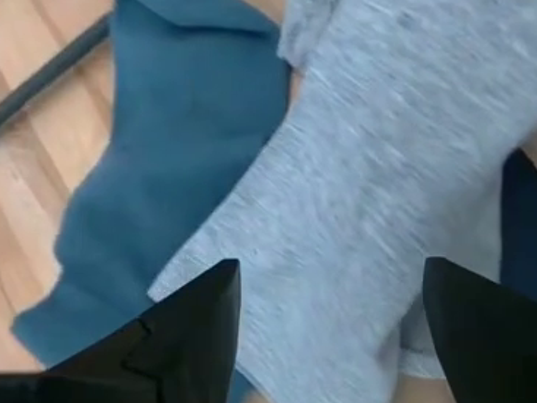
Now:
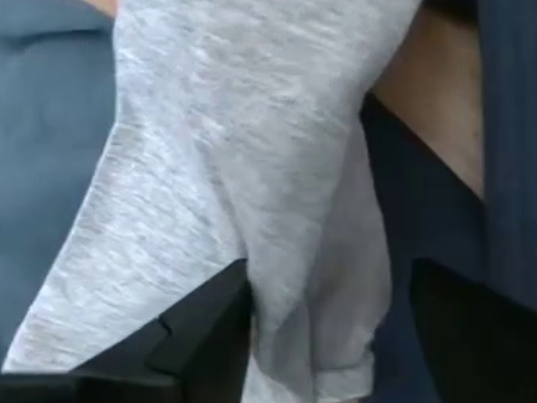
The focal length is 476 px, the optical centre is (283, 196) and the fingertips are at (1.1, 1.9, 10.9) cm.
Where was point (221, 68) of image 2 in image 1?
[413, 113]
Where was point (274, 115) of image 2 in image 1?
[447, 158]
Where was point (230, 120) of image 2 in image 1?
[410, 152]
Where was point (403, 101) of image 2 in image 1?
out of view
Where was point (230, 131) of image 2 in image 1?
[408, 160]
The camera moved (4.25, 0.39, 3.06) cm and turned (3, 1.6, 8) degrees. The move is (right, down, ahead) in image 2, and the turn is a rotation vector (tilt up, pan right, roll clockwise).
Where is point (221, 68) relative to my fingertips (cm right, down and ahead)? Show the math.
Match in image 1: (413, 113)
Lens distortion: small
Without the rotation = (413, 113) rotated by (-3, -1.6, -8) degrees = (387, 123)
Parallax in x = 387 - 221 = 166 px
Pixels from centre = 387 - 283 = 104 px
Depth = (focal length × move right - pixels from centre × move ahead) / parallax = (476 × 4.25 - 104 × 3.06) / 166 = (2023 - 318.24) / 166 = 1704.76 / 166 = 10.3 cm
Right of the camera = (x - centre x) × depth / focal length = (221 - 283) × 10.3 / 476 = -1.3 cm
Down from the camera = (y - centre y) × depth / focal length = (68 - 196) × 10.3 / 476 = -2.8 cm
From the fingertips = (right, down, depth) - fingertips = (-1.3, -2.8, 10.3) - (1.1, 1.9, 10.9) = (-2.4, -4.7, -0.6) cm
Between the fingers? no
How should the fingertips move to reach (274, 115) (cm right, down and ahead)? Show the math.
Match in image 1: (447, 158)
Lens distortion: small
Without the rotation = (447, 158) rotated by (-3, -1.6, -8) degrees = (427, 162)
Parallax in x = 427 - 274 = 153 px
Pixels from centre = 427 - 283 = 144 px
Depth = (focal length × move right - pixels from centre × move ahead) / parallax = (476 × 4.25 - 144 × 3.06) / 153 = (2023 - 440.64) / 153 = 1582.36 / 153 = 10.3 cm
Right of the camera = (x - centre x) × depth / focal length = (274 - 283) × 10.3 / 476 = -0.2 cm
Down from the camera = (y - centre y) × depth / focal length = (115 - 196) × 10.3 / 476 = -1.8 cm
From the fingertips = (right, down, depth) - fingertips = (-0.2, -1.8, 10.3) - (1.1, 1.9, 10.9) = (-1.3, -3.7, -0.6) cm
Between the fingers? no
